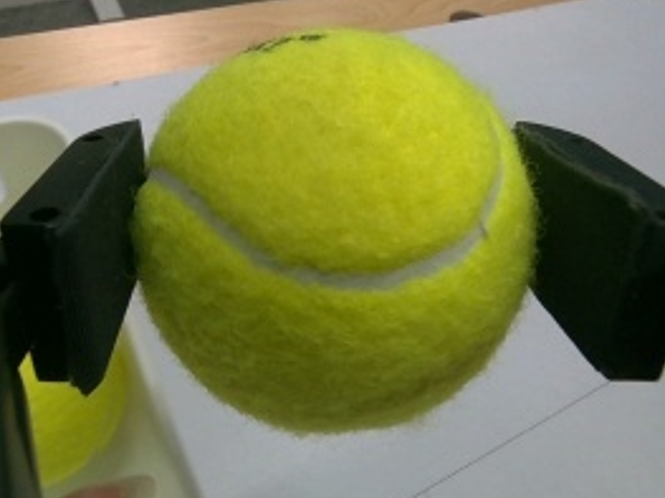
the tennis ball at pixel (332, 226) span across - 2.1 in
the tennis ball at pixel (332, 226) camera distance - 2.4 in
